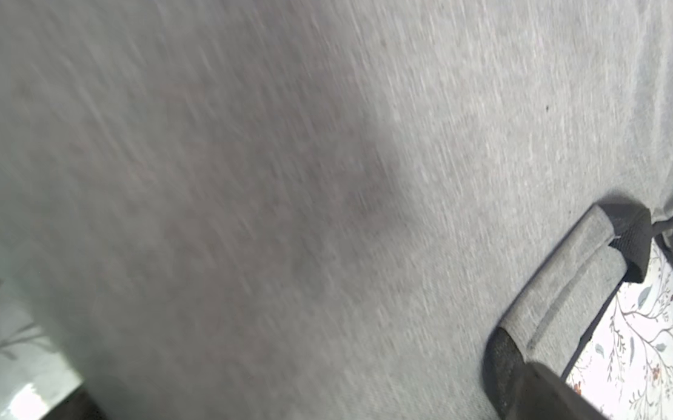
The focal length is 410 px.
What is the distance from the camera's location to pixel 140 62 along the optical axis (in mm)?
86

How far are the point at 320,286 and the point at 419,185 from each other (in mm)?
45

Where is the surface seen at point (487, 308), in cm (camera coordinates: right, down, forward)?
(6.1, 3.6, 17.1)

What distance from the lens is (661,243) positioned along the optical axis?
0.36 meters

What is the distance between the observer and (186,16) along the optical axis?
0.285 ft

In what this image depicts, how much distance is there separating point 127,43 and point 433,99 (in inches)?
3.51

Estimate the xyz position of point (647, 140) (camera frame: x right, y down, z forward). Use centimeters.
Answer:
(17.4, -3.7, 22.4)

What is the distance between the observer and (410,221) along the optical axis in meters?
0.14

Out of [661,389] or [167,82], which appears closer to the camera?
[167,82]

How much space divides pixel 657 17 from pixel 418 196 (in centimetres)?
18.3

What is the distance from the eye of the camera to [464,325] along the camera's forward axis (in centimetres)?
16.2

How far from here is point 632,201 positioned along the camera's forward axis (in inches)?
8.94

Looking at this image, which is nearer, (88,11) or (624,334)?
(88,11)

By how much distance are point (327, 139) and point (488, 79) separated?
7.0 centimetres

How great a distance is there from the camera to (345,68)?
10.9 cm

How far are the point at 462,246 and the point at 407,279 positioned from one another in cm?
2.8

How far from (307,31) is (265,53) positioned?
13 mm

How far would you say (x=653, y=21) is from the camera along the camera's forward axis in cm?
20.2

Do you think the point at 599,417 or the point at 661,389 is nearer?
the point at 599,417

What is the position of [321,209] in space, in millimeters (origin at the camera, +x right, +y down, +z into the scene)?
(-5, -1, 115)

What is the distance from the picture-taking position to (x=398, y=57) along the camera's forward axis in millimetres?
118

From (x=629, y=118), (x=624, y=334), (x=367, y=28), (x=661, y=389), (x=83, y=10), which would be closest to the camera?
(x=83, y=10)

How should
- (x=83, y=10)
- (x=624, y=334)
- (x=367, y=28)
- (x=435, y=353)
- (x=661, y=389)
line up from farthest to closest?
1. (x=661, y=389)
2. (x=624, y=334)
3. (x=435, y=353)
4. (x=367, y=28)
5. (x=83, y=10)
